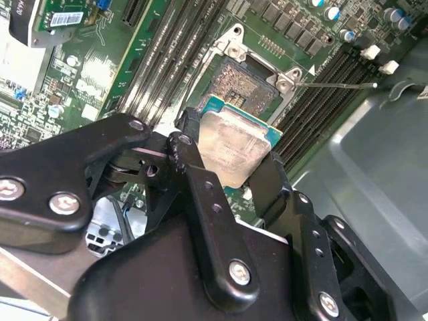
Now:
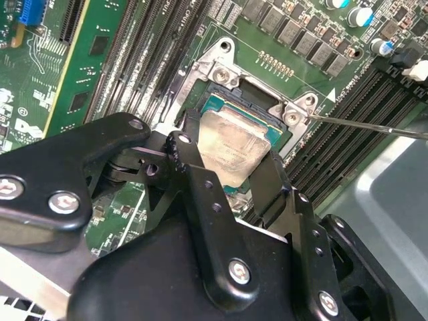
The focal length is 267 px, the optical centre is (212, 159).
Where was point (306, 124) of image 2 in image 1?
[293, 91]
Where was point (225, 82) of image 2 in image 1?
[236, 56]
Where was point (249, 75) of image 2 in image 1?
[253, 52]
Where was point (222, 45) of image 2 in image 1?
[235, 30]
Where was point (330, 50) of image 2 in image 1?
[310, 36]
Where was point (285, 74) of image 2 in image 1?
[279, 53]
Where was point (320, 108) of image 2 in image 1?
[304, 79]
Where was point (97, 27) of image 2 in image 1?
[154, 11]
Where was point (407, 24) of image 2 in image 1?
[364, 20]
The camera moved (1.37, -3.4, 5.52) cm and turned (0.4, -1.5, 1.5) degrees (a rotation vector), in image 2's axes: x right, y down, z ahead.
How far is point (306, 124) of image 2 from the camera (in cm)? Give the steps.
Match in image 1: (293, 91)
Lens distortion: small
Corrected for the turn = (293, 91) rotated by (-0.4, 1.5, -1.5) degrees = (299, 90)
Shift in y = 90 - 124 = -34 px
Pixels from centre = 90 - 159 = -69 px
Depth = (focal length * move down - pixels from centre * move ahead) / shift = (267 * (-3.4) - (-69) * 5.52) / (-34) = (-907.8 - (-380.88)) / (-34) = -526.92 / (-34) = 15.5 cm
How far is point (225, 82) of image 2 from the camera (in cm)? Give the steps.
Match in image 1: (236, 56)
Lens distortion: small
Corrected for the turn = (236, 56) rotated by (-0.4, 1.5, -1.5) degrees = (240, 57)
Shift in y = 57 - 82 = -25 px
Pixels from centre = 57 - 159 = -102 px
Depth = (focal length * move down - pixels from centre * move ahead) / shift = (267 * (-3.4) - (-102) * 5.52) / (-25) = (-907.8 - (-563.04)) / (-25) = -344.76 / (-25) = 13.8 cm
